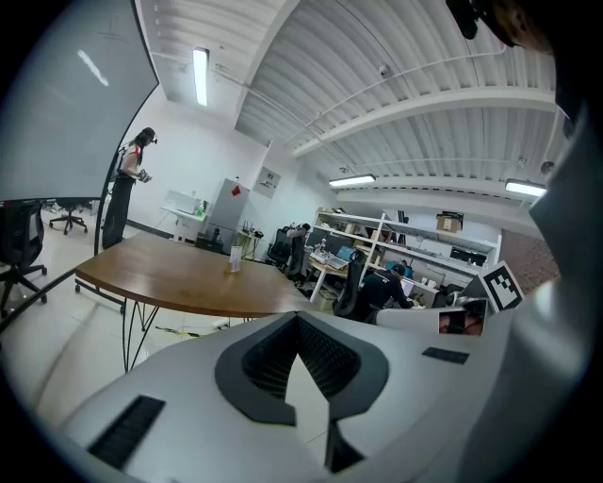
Find the depth of point 383,135. Use feet. Leave out the unit. -> 5.7
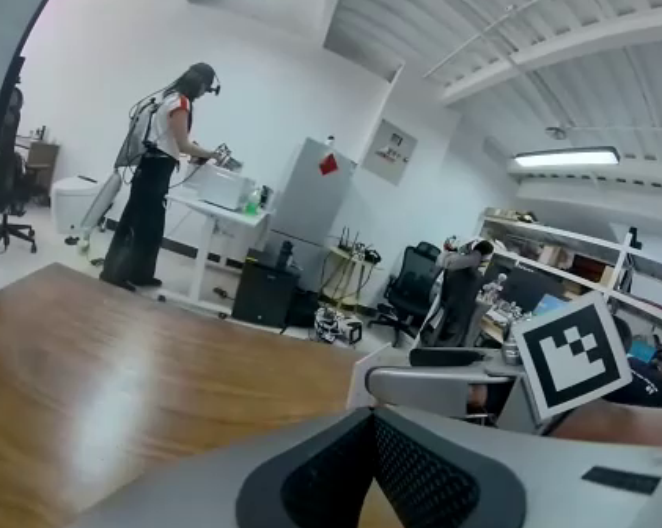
Find the depth of point 381,228. Use feet. Leave out the unit. -> 8.7
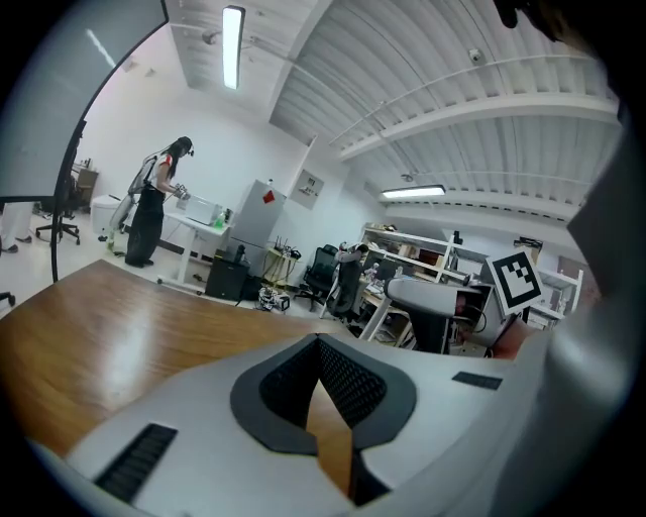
Find the depth of point 364,172. Use feet. Leave out the unit. -> 10.2
